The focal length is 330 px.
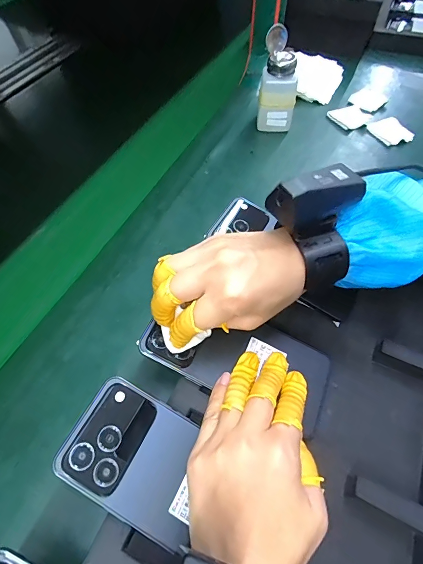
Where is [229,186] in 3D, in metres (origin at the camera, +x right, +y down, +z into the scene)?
(0.024, -0.134, 0.459)

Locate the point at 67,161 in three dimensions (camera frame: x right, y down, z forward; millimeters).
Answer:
(-525, -442, 1177)

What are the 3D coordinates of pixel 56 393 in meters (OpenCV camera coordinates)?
(-0.146, 0.104, 0.317)

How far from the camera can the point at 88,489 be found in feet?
0.78

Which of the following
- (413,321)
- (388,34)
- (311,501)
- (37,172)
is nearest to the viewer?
(311,501)

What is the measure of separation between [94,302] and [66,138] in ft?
3.30

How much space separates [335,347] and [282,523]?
16.4cm

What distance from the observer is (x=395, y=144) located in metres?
0.50

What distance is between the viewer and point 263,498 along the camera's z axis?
0.682ft

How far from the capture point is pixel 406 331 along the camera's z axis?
1.090 ft

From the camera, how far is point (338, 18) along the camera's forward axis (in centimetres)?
61.3

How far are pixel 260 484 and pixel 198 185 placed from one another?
362 millimetres

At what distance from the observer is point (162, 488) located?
0.25m

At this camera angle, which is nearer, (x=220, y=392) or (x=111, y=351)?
(x=220, y=392)

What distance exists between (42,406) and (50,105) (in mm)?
1077

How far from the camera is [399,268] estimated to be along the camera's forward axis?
26.1 centimetres

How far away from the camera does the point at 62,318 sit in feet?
1.16

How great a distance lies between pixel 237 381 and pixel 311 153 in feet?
1.23

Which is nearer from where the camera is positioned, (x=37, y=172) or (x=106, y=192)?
(x=106, y=192)

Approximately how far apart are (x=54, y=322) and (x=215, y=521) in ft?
0.79

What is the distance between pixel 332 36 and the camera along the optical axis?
65.7 cm

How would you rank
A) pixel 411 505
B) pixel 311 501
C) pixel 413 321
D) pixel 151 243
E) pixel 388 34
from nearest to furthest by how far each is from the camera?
pixel 311 501, pixel 411 505, pixel 413 321, pixel 151 243, pixel 388 34

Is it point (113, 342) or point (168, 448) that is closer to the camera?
point (168, 448)
